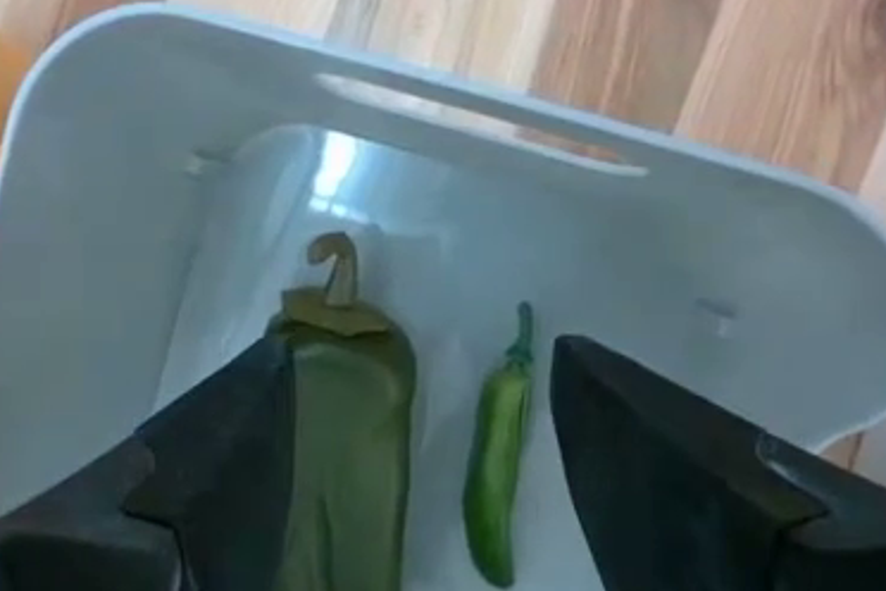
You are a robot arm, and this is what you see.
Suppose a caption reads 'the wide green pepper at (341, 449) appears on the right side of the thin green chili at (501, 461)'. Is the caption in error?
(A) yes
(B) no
(A)
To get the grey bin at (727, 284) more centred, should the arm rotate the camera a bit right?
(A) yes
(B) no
(A)
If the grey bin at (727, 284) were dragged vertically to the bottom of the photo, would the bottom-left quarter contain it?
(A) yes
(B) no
(B)
